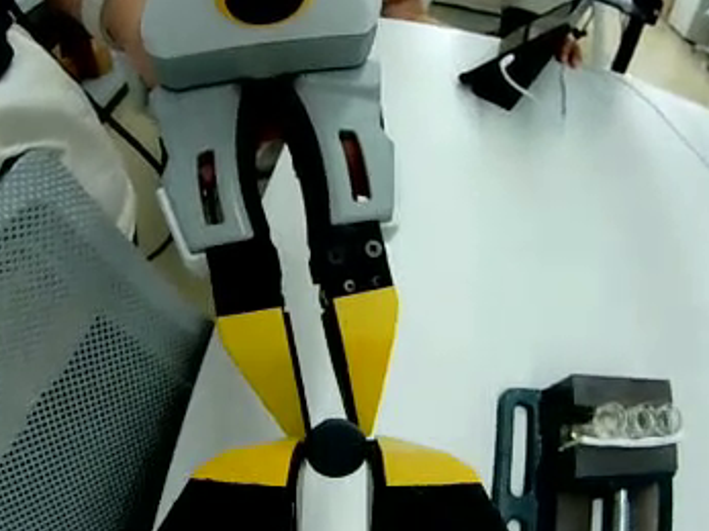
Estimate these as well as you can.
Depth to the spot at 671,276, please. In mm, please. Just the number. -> 318
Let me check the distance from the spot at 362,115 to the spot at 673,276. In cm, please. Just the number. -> 34
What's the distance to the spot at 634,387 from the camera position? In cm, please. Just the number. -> 21
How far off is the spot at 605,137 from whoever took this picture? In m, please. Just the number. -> 0.42
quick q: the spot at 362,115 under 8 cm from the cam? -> No
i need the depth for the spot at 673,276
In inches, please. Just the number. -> 13
